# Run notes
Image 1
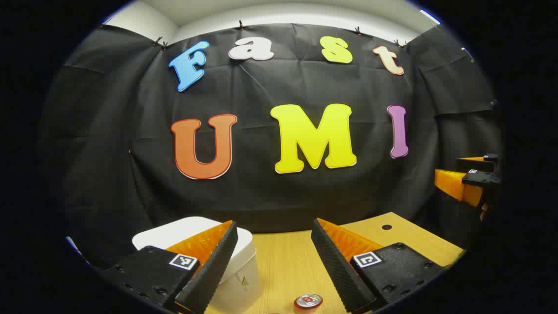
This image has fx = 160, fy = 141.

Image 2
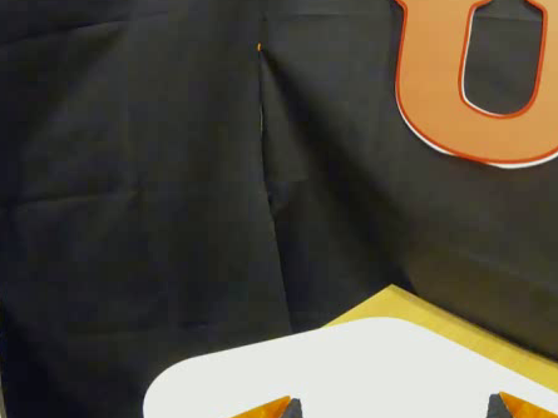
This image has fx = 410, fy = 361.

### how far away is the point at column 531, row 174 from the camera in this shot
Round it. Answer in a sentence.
Seen from the camera, the point at column 531, row 174 lies at a depth of 0.38 meters.

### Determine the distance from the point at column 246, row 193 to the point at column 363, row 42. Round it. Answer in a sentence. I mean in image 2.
The distance separating the point at column 246, row 193 and the point at column 363, row 42 is roughly 0.37 meters.

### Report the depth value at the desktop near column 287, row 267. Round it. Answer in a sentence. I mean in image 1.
The depth of the desktop near column 287, row 267 is 0.40 meters.

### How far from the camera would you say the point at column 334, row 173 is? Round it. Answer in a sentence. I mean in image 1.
The z-distance from the camera to the point at column 334, row 173 is 0.59 meters.

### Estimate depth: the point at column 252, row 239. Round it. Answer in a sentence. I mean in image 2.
The point at column 252, row 239 lies at roughly 0.79 meters from the camera.

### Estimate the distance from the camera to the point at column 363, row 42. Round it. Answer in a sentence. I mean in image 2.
The point at column 363, row 42 lies at roughly 0.53 meters from the camera.

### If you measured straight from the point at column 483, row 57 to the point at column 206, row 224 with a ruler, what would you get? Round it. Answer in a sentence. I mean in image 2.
The real-world distance between the point at column 483, row 57 and the point at column 206, row 224 is approximately 0.58 meters.

